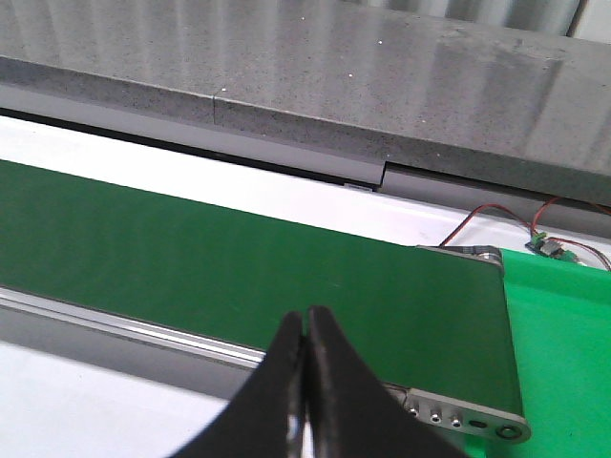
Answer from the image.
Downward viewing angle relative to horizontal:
39°
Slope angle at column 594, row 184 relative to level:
89°
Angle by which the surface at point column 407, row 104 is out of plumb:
89°
